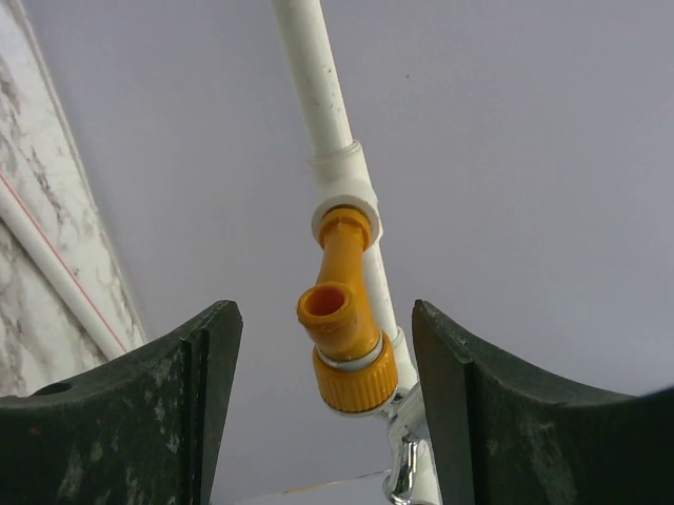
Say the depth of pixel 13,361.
421 millimetres
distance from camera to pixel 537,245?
611 millimetres
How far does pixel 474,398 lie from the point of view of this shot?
78 millimetres
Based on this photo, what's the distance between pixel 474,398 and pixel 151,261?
647 millimetres
